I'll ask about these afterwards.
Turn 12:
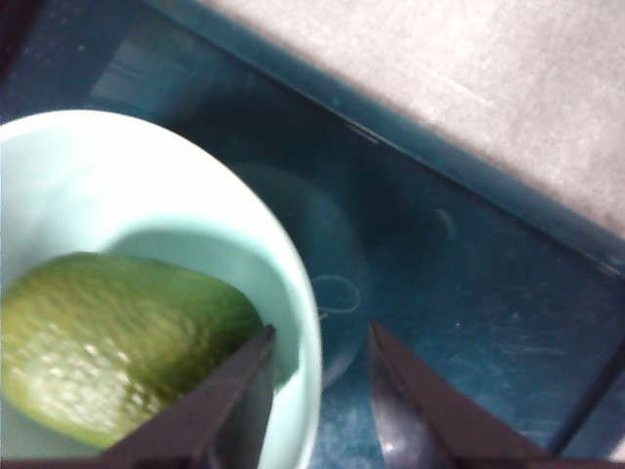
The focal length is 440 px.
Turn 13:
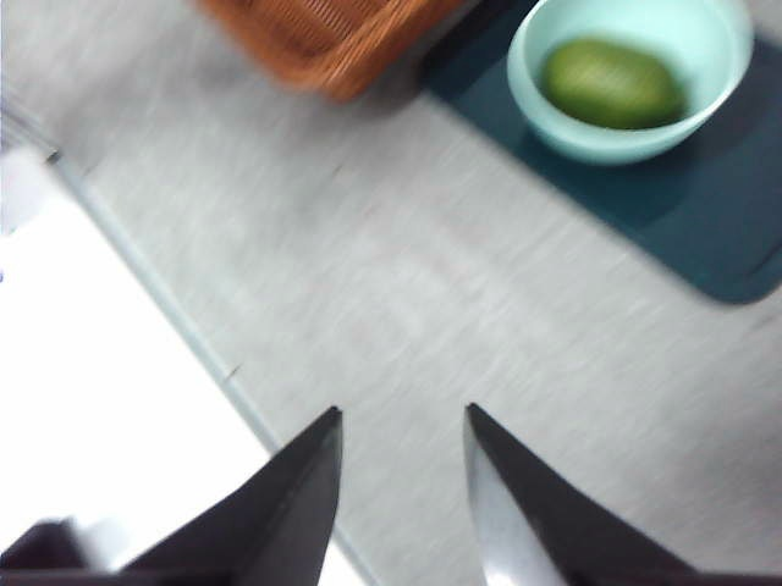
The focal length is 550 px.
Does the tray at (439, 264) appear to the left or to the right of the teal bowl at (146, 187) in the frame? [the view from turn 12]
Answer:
Right.
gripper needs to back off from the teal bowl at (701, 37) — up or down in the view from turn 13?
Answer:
Down.
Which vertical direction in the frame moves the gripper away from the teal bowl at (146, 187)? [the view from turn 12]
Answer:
Down.
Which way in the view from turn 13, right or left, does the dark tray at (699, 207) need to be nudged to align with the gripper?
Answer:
Left.
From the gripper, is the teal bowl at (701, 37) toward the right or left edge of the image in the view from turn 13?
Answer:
Right.
